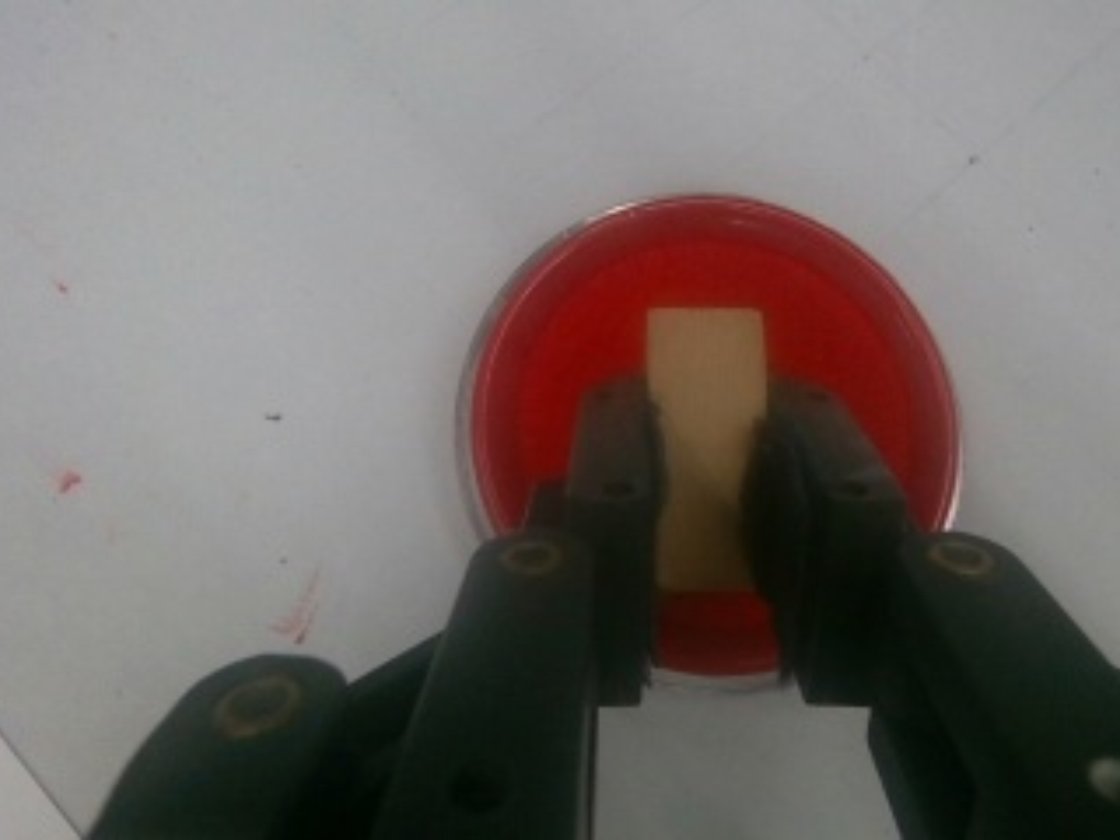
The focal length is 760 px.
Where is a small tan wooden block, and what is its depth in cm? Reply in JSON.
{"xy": [705, 341], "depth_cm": 9.8}
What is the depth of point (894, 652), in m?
0.075
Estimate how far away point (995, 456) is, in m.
0.135
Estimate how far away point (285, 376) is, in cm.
12.7
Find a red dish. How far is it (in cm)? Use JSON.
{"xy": [698, 250], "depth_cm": 12.5}
